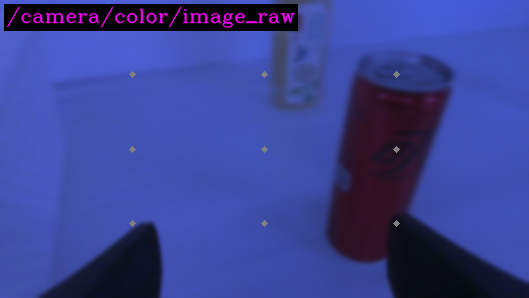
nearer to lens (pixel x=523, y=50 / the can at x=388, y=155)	The can at x=388, y=155
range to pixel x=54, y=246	288 millimeters
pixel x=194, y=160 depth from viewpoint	392 millimeters
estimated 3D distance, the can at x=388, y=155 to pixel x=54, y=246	253 millimeters
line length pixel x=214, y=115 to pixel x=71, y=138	164 millimeters
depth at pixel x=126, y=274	92 millimeters
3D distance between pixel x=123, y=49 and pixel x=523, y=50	652 millimeters
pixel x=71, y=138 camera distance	429 millimeters
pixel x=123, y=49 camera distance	527 millimeters
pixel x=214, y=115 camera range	469 millimeters
